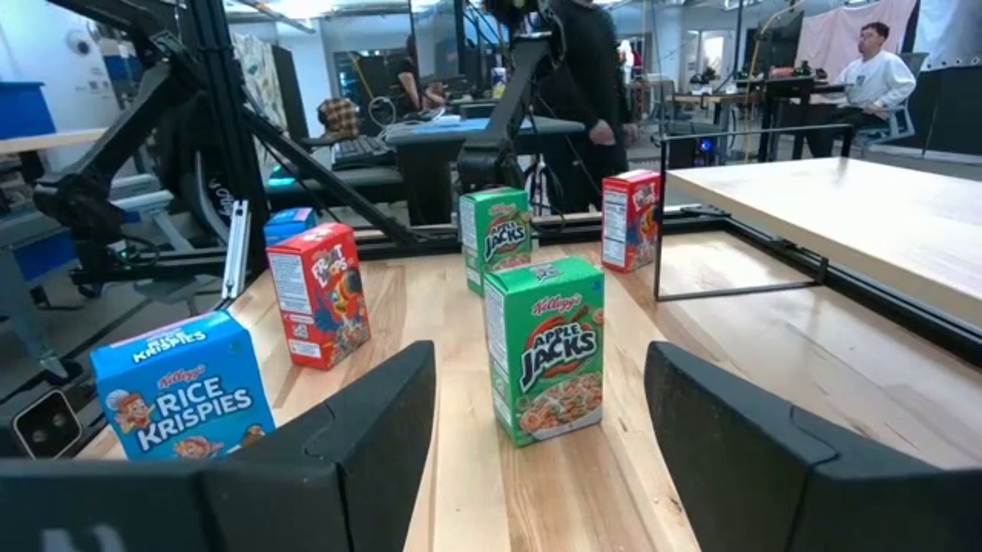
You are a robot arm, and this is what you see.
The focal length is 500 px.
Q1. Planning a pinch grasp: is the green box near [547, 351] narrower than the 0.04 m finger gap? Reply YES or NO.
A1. NO.

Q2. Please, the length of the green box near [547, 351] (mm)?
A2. About 126 mm.

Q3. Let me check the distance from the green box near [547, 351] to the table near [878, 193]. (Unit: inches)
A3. About 11.0 in.

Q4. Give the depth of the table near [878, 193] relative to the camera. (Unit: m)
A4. About 0.370 m.

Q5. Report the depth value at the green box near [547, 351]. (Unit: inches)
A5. About 13.1 in.

